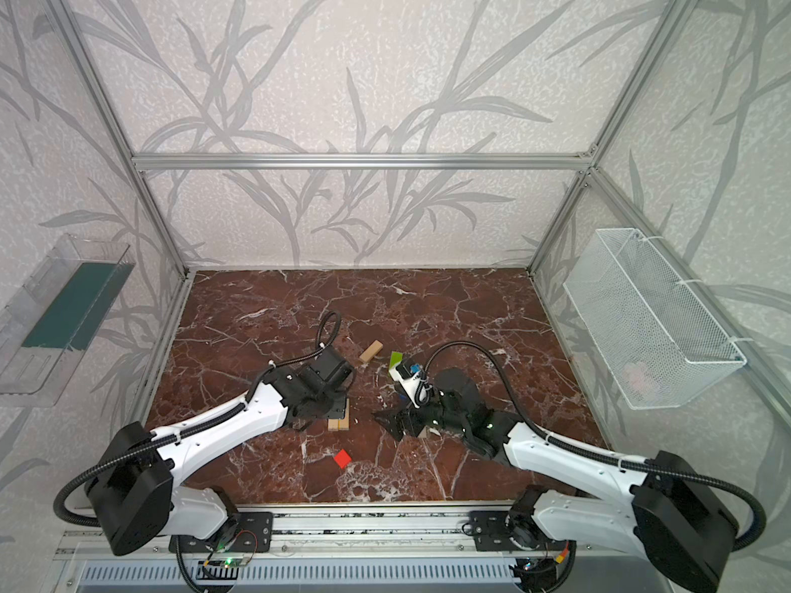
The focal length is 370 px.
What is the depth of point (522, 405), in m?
0.937
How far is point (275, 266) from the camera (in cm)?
127.2
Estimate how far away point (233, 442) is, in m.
0.503
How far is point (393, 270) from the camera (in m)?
1.245
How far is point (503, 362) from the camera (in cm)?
102.2
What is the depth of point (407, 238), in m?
1.204
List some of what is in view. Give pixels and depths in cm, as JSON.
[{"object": "far wood block", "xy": [372, 349], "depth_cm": 102.8}, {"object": "red block", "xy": [342, 458], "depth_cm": 84.7}]
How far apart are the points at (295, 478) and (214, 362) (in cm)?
39.0
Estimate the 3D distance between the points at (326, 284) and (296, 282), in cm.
10.0
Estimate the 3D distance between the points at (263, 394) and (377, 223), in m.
0.755
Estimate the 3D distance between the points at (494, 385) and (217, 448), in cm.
75.1
